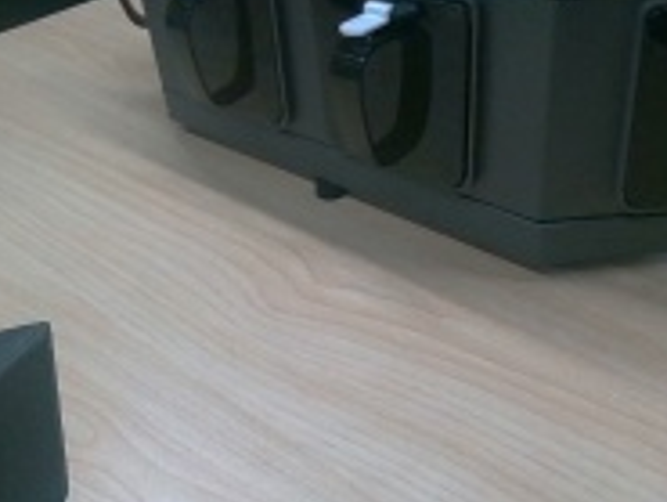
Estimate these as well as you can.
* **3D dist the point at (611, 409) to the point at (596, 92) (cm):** 11.6
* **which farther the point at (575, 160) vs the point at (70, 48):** point at (70, 48)
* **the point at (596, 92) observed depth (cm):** 29.1
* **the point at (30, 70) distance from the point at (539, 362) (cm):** 47.9
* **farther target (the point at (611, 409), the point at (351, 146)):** point at (351, 146)
